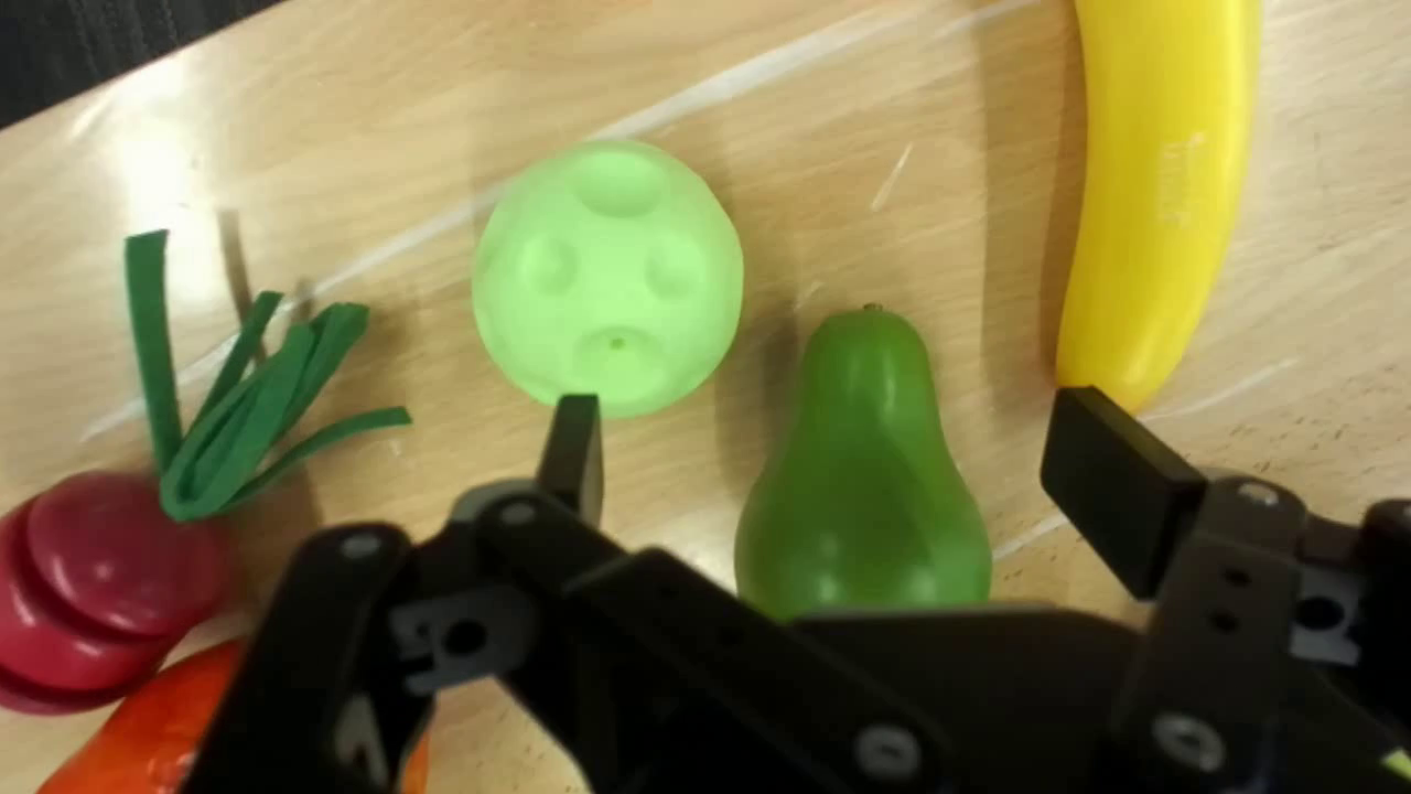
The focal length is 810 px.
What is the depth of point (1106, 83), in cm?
19.2
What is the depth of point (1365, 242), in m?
0.222
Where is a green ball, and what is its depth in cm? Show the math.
Position in the image: (610, 260)
Edges: (478, 248), (740, 304)
Size in the image = sqrt((740 - 478)^2 + (304 - 248)^2) = 268 px
True size: about 6.3 cm
Distance from the camera = focal length * true size / size in the image = 810 * 6.3 / 268 = 19.0 cm
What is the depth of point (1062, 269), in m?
0.221
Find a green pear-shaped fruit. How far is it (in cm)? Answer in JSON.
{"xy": [860, 538], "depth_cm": 17.8}
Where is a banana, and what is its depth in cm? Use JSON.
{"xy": [1169, 47], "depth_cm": 17.8}
